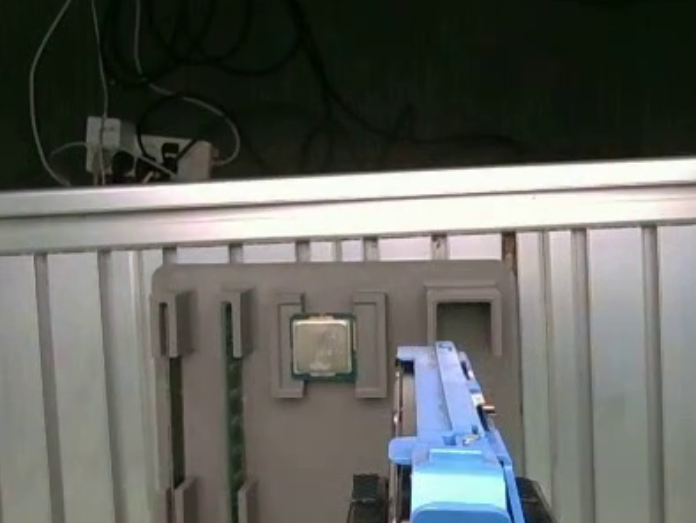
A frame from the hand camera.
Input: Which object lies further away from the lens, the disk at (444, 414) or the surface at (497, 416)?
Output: The surface at (497, 416).
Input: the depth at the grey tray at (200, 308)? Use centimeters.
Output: 41.3 centimeters or so.
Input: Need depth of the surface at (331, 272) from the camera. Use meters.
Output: 0.404 meters from the camera.
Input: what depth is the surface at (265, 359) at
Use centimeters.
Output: That's 41.1 centimeters.
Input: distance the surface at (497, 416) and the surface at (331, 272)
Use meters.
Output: It comes to 0.123 meters.
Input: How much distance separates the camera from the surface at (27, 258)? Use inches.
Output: About 17.2 inches.
